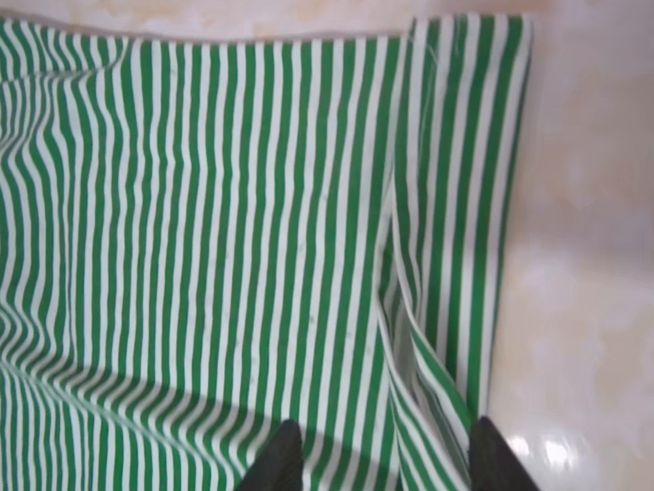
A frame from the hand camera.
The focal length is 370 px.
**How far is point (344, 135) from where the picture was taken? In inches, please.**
Depth: 6.3 in.

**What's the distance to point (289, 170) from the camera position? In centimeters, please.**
Close to 17.3 cm.

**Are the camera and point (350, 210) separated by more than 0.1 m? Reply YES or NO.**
YES.

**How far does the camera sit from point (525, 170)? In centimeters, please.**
Close to 13.4 cm.

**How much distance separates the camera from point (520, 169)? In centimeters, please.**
Estimated at 13.5 cm.

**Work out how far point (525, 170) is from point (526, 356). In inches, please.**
About 2.8 in.

